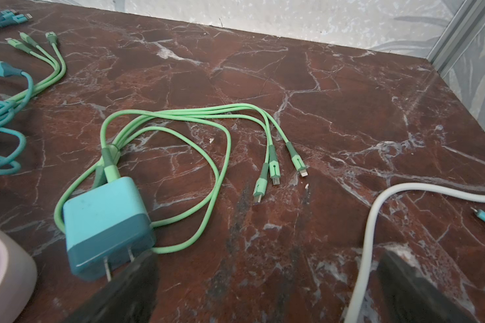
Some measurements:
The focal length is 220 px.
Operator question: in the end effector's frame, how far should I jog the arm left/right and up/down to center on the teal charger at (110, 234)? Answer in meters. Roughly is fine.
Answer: left 0.09 meters, down 0.02 meters
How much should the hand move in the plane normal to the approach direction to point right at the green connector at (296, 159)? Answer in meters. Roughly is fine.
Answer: right 0.03 meters, down 0.03 meters
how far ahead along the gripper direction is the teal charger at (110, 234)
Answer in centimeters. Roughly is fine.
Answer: 3 centimeters
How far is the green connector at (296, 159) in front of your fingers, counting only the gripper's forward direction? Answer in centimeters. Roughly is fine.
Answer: 12 centimeters
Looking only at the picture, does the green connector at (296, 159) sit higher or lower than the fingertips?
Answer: higher
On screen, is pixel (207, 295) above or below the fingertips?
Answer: below
